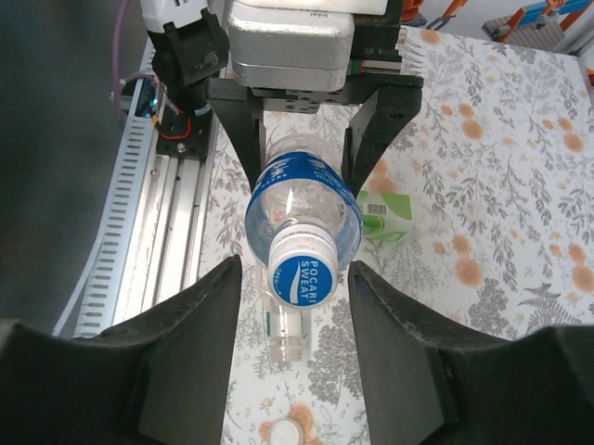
Direction check: does moving the aluminium rail located at (177, 233) to the green-labelled bottle located at (385, 211) mean going left or right in the image?
=> right
If the camera-carrying gripper advances 54 cm, do the fingertips travel past the point even with the green-labelled bottle located at (385, 211)? (Y/N)
=> Y
